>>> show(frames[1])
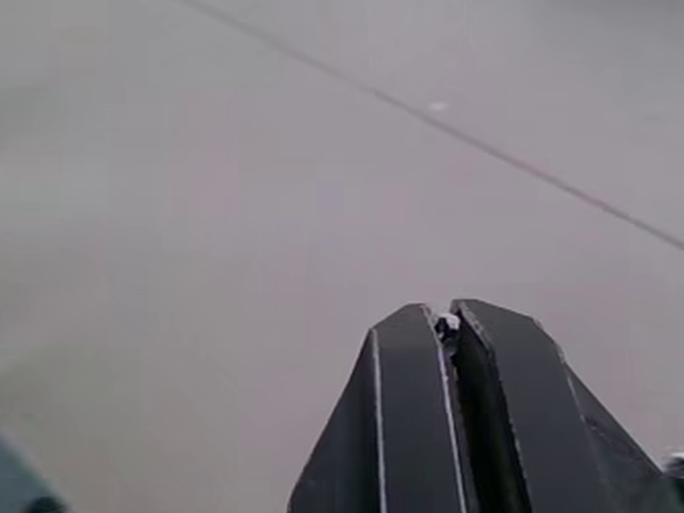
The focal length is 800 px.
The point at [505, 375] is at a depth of 2.9 inches.
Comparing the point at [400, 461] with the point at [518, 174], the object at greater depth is the point at [518, 174].
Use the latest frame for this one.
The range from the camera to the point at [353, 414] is 2.8 inches.
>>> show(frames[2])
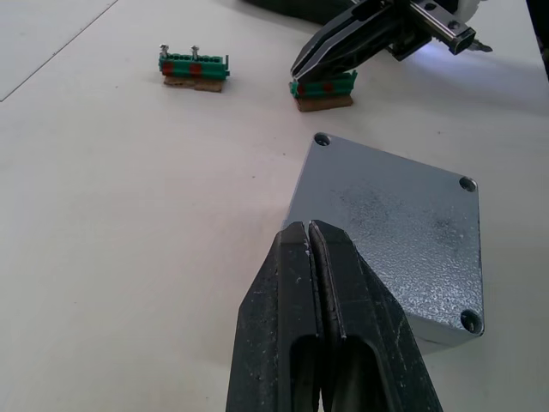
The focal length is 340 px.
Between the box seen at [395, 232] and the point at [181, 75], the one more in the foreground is the box seen at [395, 232].
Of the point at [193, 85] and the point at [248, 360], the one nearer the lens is the point at [248, 360].
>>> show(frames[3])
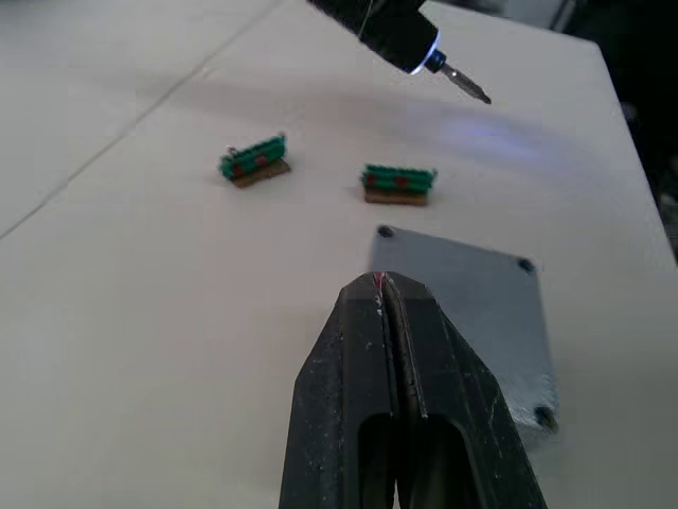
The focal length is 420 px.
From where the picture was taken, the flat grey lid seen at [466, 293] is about 6.5 inches away.
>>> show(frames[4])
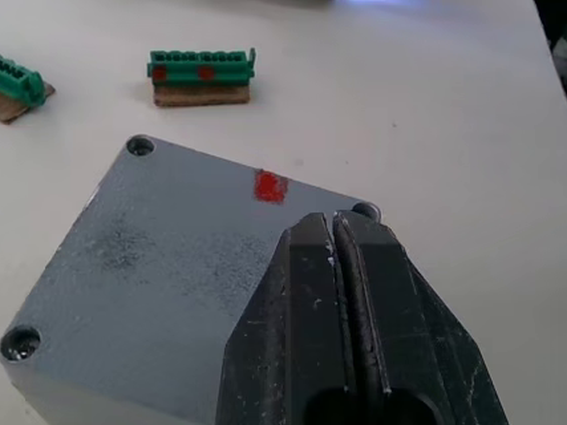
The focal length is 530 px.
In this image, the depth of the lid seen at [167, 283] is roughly 4.5 inches.
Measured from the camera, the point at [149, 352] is 4.2 inches away.
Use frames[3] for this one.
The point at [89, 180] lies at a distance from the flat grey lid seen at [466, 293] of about 8.5 inches.
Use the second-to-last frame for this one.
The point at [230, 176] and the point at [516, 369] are 7.4 inches apart.
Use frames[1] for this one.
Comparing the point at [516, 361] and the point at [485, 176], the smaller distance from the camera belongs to the point at [516, 361].
